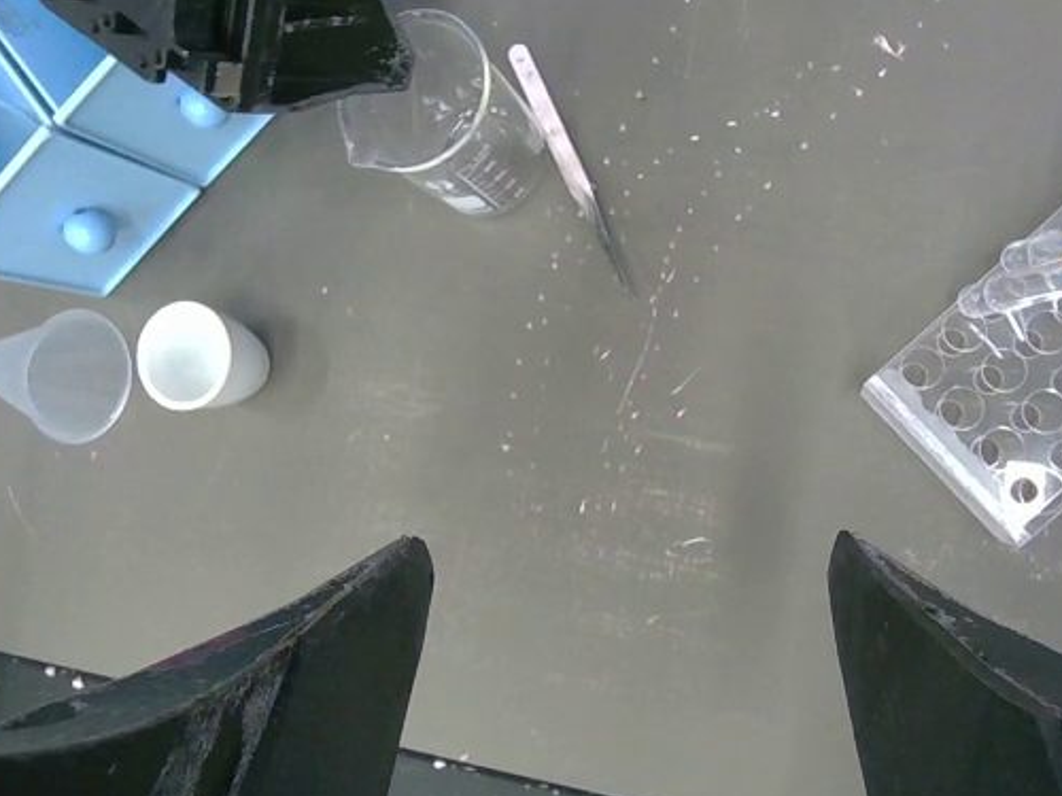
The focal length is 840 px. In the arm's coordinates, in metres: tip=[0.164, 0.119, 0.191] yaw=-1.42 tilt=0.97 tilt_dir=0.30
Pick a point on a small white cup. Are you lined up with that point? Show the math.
Small white cup: at (198, 359)
Spot straight below the gripper: (737, 531)
Error right in the image: about -0.220 m
Error up in the image: about 0.070 m
Image right, in the arm's axes = (cos(yaw), sin(yaw)) = (cos(-1.42), sin(-1.42)) = (0.150, -0.989)
Image up, in the arm's axes = (-sin(yaw), cos(yaw)) = (0.989, 0.150)
Move = error right * image right + error up * image up = -0.220 * (0.150, -0.989) + 0.070 * (0.989, 0.150) = (0.036, 0.228) m
New position = tip + move = (0.164, 0.119) + (0.036, 0.228) = (0.200, 0.347) m
Length of the move = sqrt(0.036^2 + 0.228^2) = 0.231 m
Lined up (within 0.02 m)? 0.231 >= 0.02, so no
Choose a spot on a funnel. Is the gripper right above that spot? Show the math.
Funnel: at (62, 370)
Spot straight below the gripper: (737, 531)
Error right in the image: about -0.326 m
Error up in the image: about 0.074 m
Image right, in the arm's axes = (cos(yaw), sin(yaw)) = (cos(-1.42), sin(-1.42)) = (0.150, -0.989)
Image up, in the arm's axes = (-sin(yaw), cos(yaw)) = (0.989, 0.150)
Move = error right * image right + error up * image up = -0.326 * (0.150, -0.989) + 0.074 * (0.989, 0.150) = (0.024, 0.334) m
New position = tip + move = (0.164, 0.119) + (0.024, 0.334) = (0.188, 0.453) m
Length of the move = sqrt(0.024^2 + 0.334^2) = 0.335 m
Lined up (within 0.02 m)? 0.335 >= 0.02, so no
